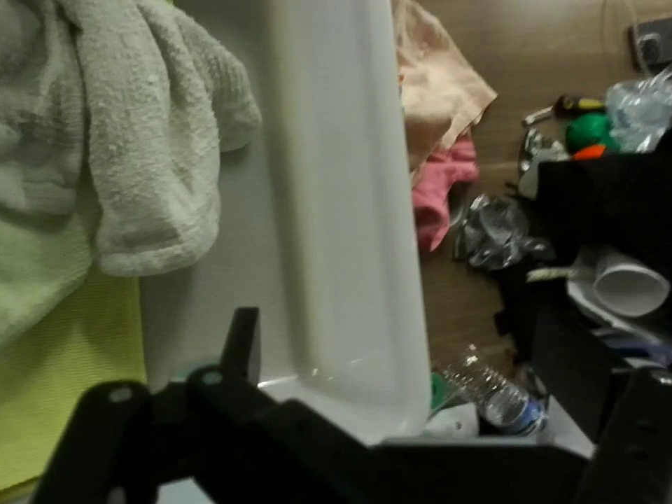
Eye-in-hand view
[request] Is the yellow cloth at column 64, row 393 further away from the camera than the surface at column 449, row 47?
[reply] no
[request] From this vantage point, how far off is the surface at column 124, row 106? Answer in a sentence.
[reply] That's 0.221 m.
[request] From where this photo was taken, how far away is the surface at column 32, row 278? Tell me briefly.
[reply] About 0.228 m.
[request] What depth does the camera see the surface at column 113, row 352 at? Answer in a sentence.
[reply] Its depth is about 0.274 m.
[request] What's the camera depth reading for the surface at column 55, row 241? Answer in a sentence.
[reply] The camera is 0.234 m from the surface at column 55, row 241.
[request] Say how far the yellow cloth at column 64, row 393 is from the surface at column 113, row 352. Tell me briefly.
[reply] roughly 0.032 m
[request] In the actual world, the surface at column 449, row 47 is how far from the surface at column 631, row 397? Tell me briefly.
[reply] Around 0.691 m, point to point.
